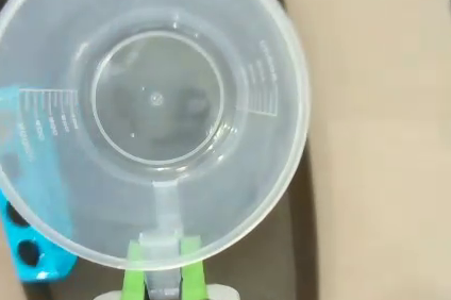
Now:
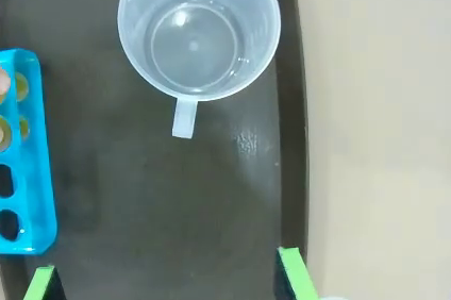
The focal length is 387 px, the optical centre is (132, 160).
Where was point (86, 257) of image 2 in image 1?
[107, 273]
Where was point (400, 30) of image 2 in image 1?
[389, 18]
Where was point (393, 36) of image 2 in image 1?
[382, 25]
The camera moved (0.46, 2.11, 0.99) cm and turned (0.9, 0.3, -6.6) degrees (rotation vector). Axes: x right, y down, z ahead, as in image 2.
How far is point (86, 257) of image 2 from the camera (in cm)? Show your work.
Match in image 1: (107, 273)
Lens distortion: small
Corrected for the turn = (107, 273) rotated by (-0.9, -0.3, 6.6) degrees = (92, 276)
Shift in y = 276 - 257 = 19 px
Pixels from centre = 276 - 160 = 116 px
Depth = (focal length · move down - pixels from centre · move ahead) / shift = (387 · 2.11 - 116 · 0.99) / 19 = (816.57 - 114.84) / 19 = 701.73 / 19 = 36.9 cm
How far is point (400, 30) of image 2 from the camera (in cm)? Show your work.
Match in image 1: (389, 18)
Lens distortion: too large to triangulate
Depth by eye ≈ 29.4 cm
